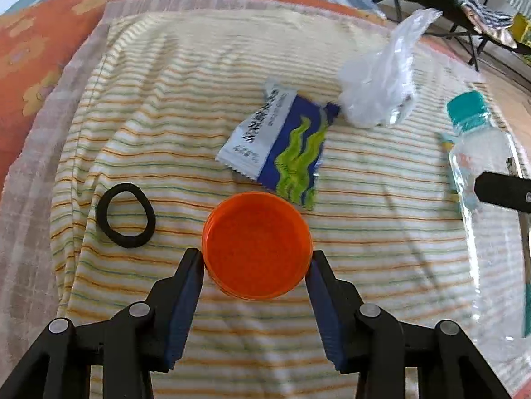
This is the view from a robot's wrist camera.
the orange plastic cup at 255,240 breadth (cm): 5
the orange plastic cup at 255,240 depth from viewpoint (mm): 118
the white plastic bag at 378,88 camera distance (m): 0.17
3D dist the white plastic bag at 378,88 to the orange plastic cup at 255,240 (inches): 5
